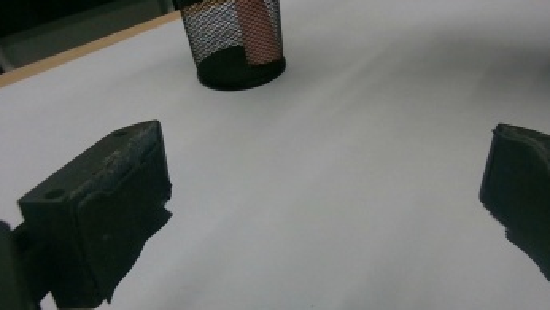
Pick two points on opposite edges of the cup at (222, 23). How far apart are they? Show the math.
Real size ≈ 7.8 cm
Endpoints: (185, 27), (279, 17)
Apparent size = √((279 − 185)² + (27 − 17)²) = 95 px
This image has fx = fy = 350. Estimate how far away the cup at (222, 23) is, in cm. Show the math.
Distance from the camera = focal length × real size ÷ apparent size = 350 × 7.8 ÷ 95 = 28.7 cm
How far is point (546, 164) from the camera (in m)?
0.07
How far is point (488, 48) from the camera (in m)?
0.33
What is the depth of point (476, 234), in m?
0.17
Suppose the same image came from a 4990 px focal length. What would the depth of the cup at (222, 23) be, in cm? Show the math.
Distance from the camera = focal length × real size ÷ apparent size = 4990 × 7.8 ÷ 95 = 409.7 cm
